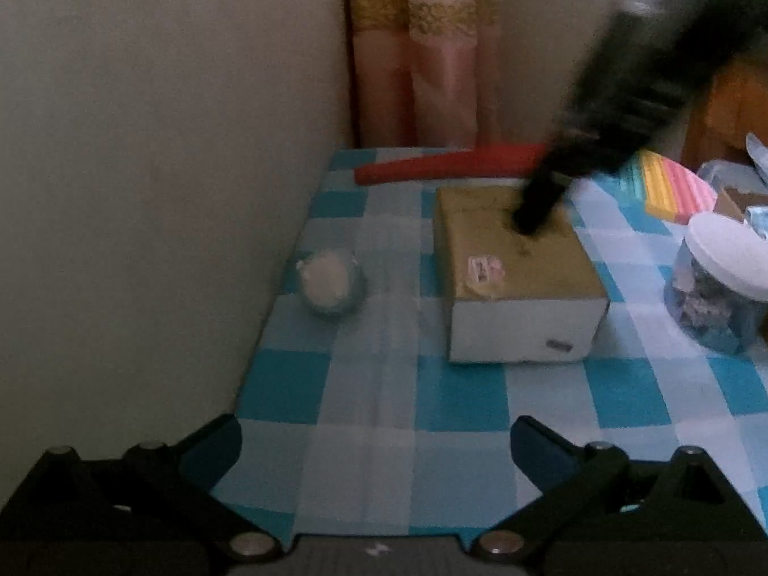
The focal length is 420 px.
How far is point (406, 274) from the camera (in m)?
0.327
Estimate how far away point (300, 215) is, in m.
0.383
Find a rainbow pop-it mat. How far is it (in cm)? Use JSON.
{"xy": [671, 188], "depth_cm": 42.2}
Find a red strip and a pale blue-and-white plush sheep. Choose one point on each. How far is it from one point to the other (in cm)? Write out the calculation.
Red strip: pixel (450, 168), depth ≈ 44.3 cm
Pale blue-and-white plush sheep: pixel (329, 282), depth ≈ 27.0 cm
Difference across the image ≈ 18.1 cm
Depth difference = 44.3 − 27.0 = 17.3 cm
Total distance = √(difference across the image² + depth difference²) = √(18.1² + 17.3²) = 25.0 cm
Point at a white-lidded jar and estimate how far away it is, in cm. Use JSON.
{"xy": [722, 295], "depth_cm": 22.3}
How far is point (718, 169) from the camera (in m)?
0.790
